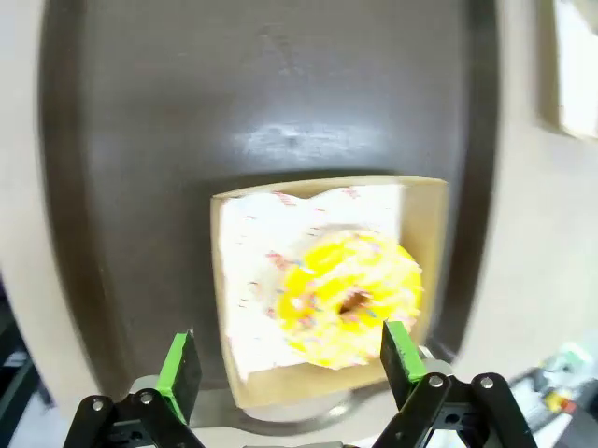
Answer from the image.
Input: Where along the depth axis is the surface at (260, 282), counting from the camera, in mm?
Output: 205
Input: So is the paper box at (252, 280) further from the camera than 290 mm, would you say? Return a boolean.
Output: false
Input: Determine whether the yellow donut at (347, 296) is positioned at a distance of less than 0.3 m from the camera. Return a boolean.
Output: true
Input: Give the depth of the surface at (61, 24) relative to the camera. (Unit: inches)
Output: 5.2
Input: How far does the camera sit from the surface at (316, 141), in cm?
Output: 19.9
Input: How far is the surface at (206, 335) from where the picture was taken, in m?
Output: 0.220
